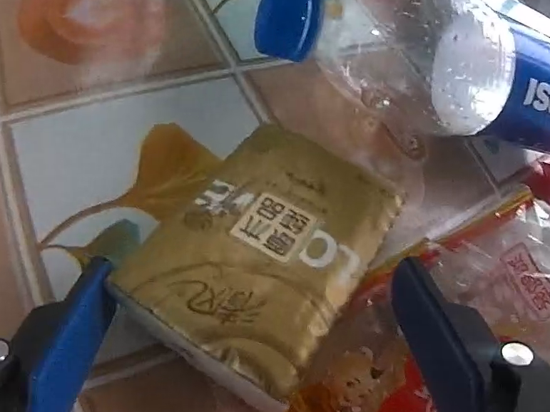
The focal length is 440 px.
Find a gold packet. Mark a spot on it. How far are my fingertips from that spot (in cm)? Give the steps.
Where the fingertips would meet: pixel (248, 268), depth ≈ 13.1 cm
Gold packet: pixel (242, 281), depth ≈ 10.4 cm
Ahead = object depth - fingertip depth = 10.4 - 13.1 = -2.7 cm
Right of the fingertips ≈ -0.1 cm
Down from the fingertips ≈ -0.4 cm
Straight-line distance = √(ahead² + right² + down²) = √((-2.7)² + (-0.1)² + (-0.4)²) = 2.7 cm
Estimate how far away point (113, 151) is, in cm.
14.4
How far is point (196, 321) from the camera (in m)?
0.097
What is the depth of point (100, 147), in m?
0.143
